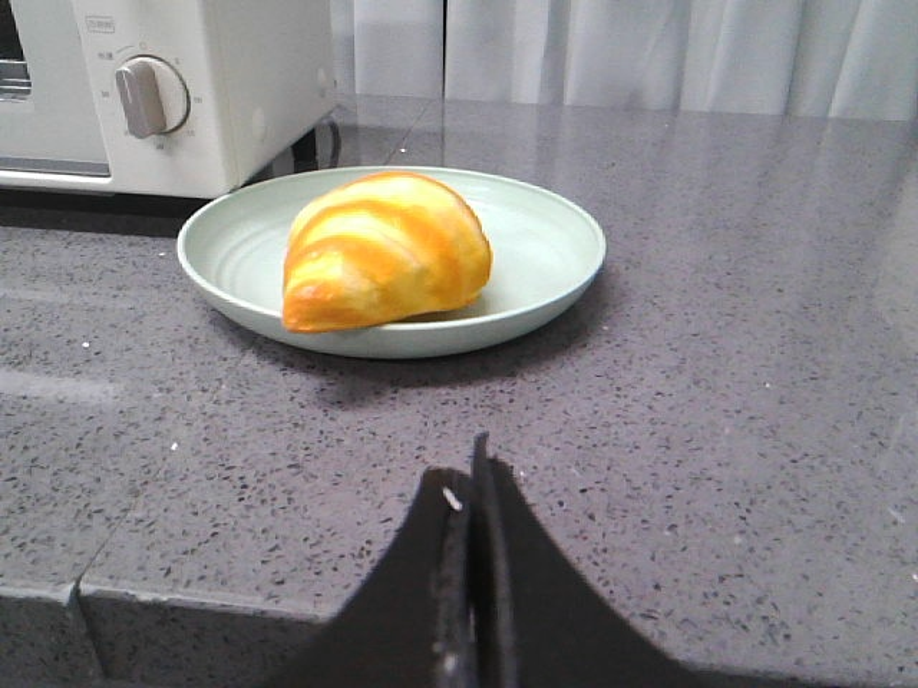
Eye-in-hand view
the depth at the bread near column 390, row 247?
approx. 25.0 centimetres

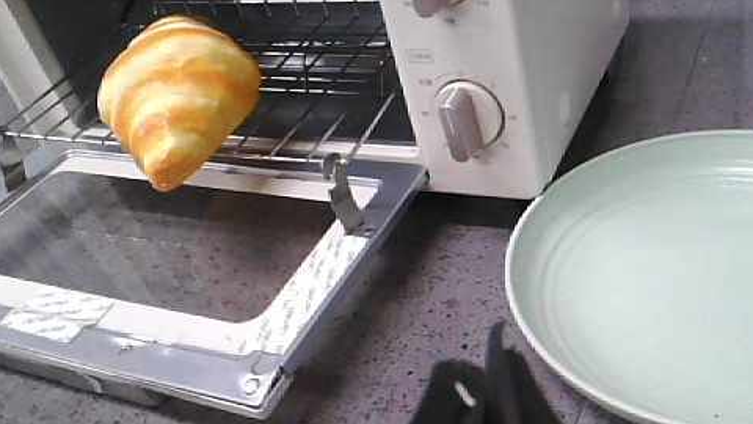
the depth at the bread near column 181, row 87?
approx. 37.9 centimetres

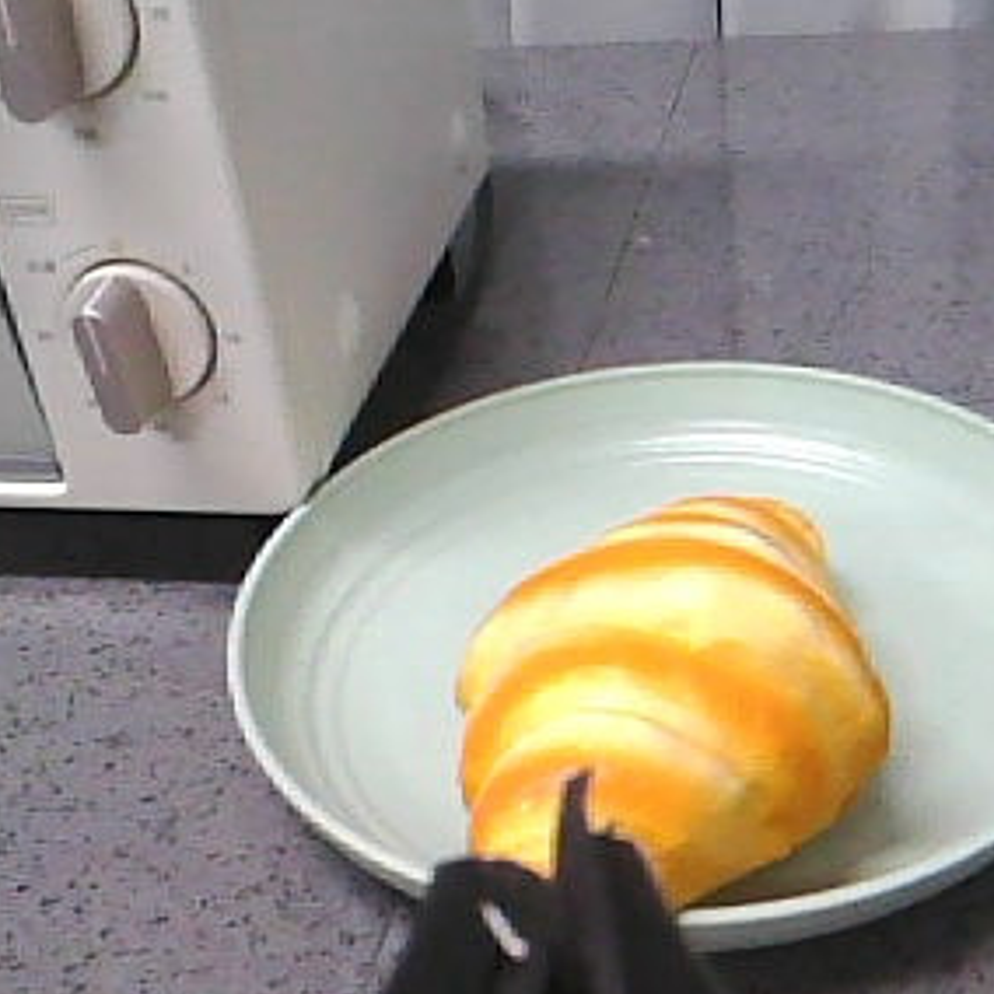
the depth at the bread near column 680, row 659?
approx. 30.2 centimetres

